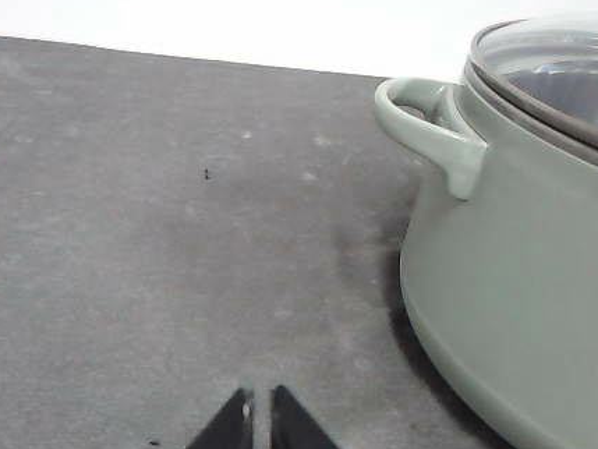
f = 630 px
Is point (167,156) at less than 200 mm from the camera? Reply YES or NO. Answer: NO
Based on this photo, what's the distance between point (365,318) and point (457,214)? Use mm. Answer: 105 mm
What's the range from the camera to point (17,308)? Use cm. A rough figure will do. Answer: 31 cm
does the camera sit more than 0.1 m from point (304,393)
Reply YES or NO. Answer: YES
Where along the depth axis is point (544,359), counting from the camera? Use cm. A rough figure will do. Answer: 23 cm
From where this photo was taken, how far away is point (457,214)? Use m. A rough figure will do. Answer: 0.26 m
